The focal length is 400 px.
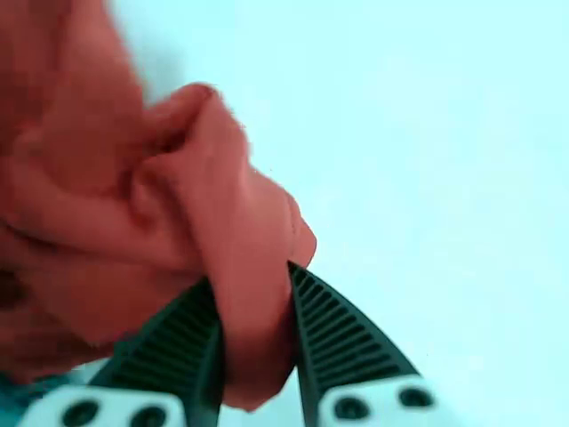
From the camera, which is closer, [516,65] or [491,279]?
[516,65]

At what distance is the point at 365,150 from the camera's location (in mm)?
169

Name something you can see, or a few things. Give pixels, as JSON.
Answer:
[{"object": "red shirt", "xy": [134, 195]}]

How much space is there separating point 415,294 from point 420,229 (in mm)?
37

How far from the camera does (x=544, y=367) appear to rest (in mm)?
229

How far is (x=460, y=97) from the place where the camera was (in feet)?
0.523

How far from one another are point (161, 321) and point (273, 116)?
0.094 metres

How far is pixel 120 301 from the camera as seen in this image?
0.130 m

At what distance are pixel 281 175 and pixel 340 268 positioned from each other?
57 millimetres

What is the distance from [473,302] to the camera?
0.680 feet

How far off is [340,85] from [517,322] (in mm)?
159

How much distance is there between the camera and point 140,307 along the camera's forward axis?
13.1 centimetres

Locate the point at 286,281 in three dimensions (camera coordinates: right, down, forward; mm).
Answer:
(1, 19, 114)

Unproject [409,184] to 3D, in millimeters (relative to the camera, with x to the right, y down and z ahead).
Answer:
(55, -13, 176)

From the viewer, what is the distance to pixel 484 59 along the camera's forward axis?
0.500 ft

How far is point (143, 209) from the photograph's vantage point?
4.80 inches

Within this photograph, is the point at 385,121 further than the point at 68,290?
Yes

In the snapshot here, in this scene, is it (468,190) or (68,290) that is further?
(468,190)
